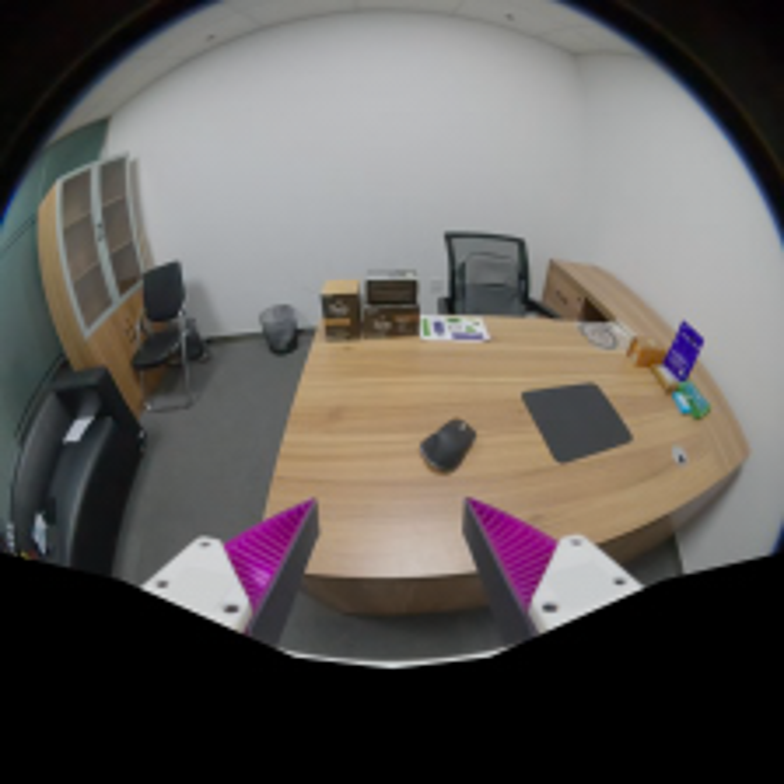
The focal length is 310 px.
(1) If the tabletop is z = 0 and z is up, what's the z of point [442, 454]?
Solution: Its height is 3.3 cm.
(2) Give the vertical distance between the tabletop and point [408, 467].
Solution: Its height is 0.0 cm.
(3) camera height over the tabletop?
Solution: It's 46.2 cm up.
